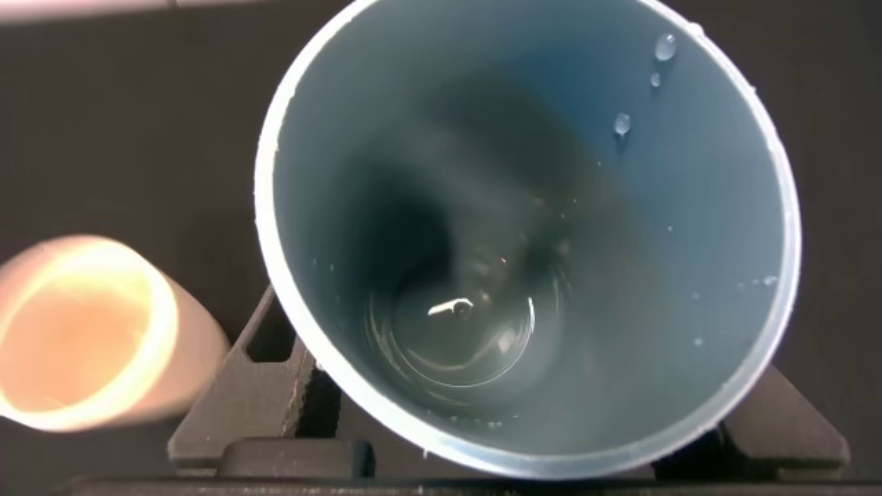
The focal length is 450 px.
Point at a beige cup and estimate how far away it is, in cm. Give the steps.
Location: (115, 346)
Endpoints: (114, 241), (114, 423)
Apparent size = 423 - 241 = 182 px
True size ≈ 8.2 cm
Depth = focal length * true size / apparent size = 450 * 8.2 / 182 = 20.3 cm
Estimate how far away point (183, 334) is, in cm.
21.3
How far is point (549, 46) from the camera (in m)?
0.084
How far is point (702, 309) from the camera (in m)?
0.074
